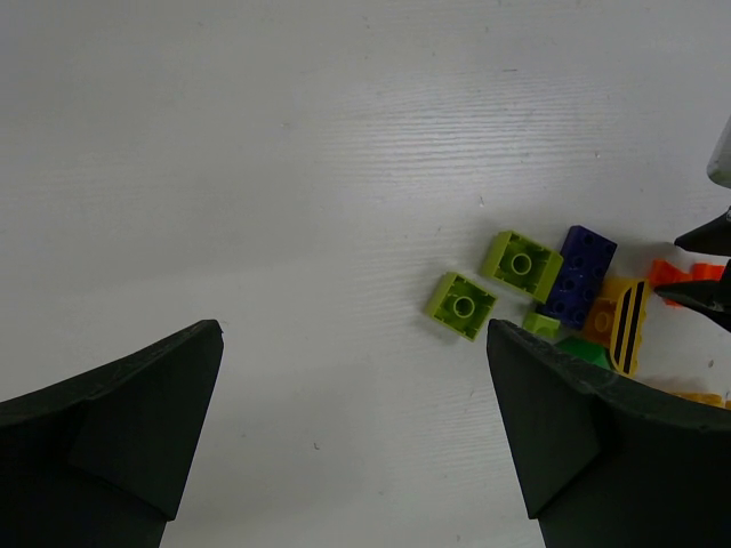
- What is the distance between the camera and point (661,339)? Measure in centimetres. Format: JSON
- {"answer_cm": 31.4}
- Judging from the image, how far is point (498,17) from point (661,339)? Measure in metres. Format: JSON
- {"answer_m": 0.248}
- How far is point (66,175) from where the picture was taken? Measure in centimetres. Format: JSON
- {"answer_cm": 25.9}
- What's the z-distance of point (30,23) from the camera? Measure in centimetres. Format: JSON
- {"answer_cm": 25.3}
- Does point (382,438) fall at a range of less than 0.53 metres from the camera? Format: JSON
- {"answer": true}
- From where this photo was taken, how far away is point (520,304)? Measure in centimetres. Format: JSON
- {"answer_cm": 29.8}
